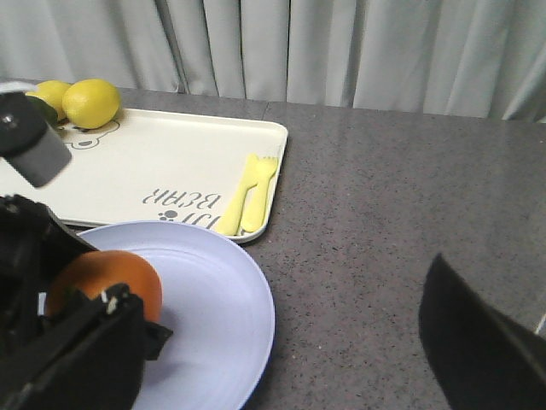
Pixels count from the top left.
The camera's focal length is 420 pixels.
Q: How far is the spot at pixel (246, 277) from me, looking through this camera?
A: roughly 35.4 centimeters
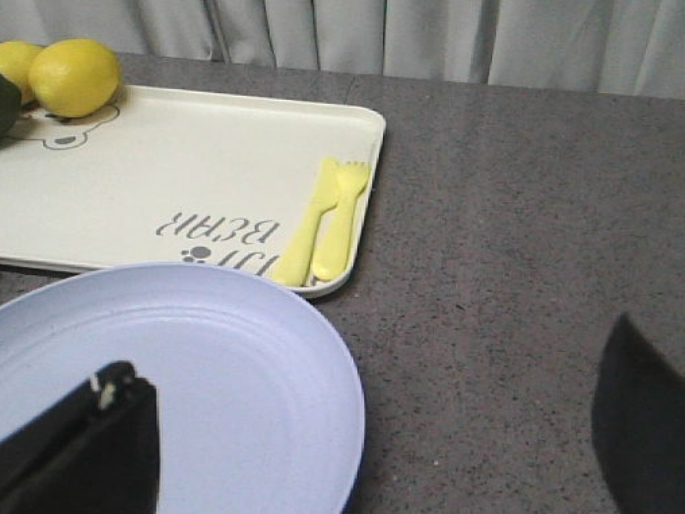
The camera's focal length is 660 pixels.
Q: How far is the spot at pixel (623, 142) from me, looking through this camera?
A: roughly 59.2 centimeters
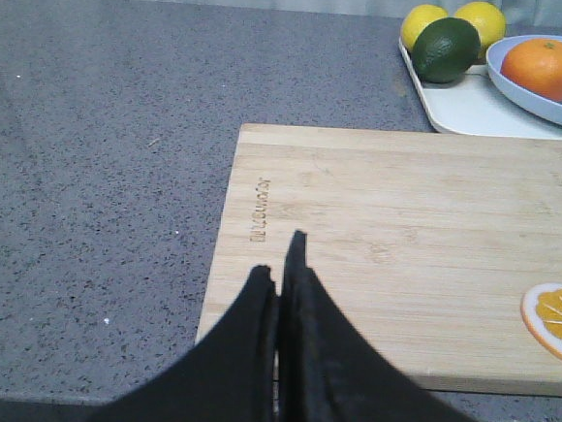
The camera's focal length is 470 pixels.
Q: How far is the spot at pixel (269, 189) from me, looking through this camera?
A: roughly 35.3 centimeters
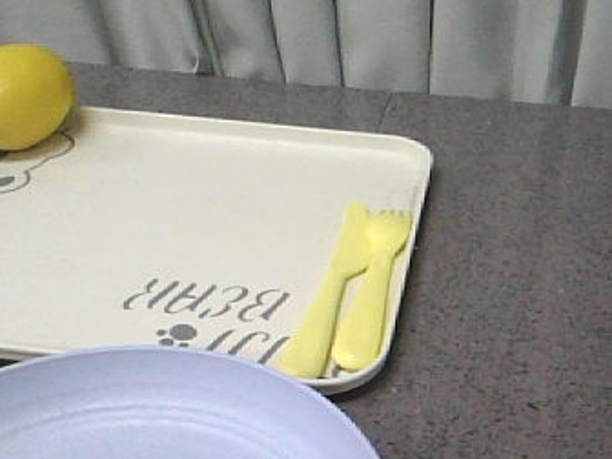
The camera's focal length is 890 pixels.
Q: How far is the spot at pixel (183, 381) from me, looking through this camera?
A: roughly 39.8 centimeters
